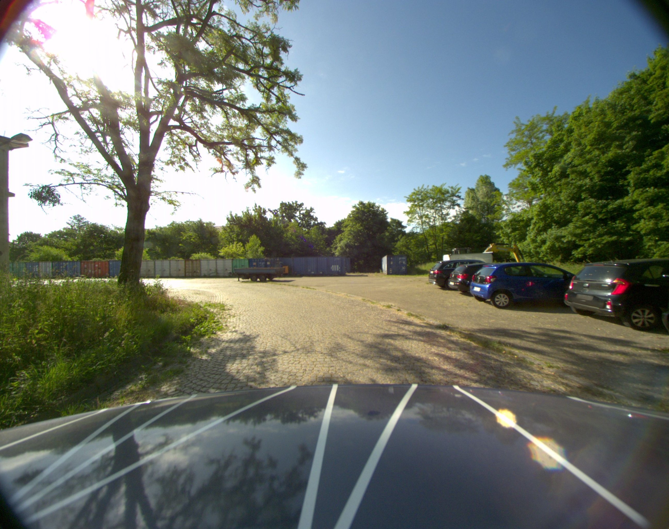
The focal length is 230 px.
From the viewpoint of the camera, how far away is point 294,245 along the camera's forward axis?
56000 millimetres

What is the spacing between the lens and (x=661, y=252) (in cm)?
1364

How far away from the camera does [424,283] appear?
1917 cm

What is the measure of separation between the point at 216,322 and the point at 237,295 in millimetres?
6164

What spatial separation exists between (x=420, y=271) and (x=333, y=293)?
64.6ft

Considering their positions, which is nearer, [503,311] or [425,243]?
[503,311]

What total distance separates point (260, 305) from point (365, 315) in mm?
4720

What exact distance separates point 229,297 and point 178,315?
574 centimetres

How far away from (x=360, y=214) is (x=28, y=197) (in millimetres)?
42453

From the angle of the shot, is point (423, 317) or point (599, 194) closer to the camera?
point (423, 317)

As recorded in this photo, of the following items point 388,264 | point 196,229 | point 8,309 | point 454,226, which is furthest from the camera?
point 196,229

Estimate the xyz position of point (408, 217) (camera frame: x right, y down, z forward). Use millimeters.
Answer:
(13534, -9229, 43624)

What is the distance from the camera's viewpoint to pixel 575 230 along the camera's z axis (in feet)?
56.3

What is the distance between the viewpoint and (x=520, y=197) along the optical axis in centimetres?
3326

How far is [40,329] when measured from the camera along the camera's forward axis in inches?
138

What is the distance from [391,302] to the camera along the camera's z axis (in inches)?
412

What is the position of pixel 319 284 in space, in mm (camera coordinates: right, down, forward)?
(-1478, 1485, 20778)

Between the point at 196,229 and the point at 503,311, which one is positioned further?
the point at 196,229

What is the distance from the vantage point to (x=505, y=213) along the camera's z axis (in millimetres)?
33841

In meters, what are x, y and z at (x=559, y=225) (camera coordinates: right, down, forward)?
(21.44, -3.99, 22.55)

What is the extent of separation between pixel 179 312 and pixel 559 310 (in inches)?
484

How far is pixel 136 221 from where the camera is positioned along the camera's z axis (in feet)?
23.7

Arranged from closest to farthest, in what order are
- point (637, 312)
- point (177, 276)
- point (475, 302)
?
point (637, 312), point (475, 302), point (177, 276)
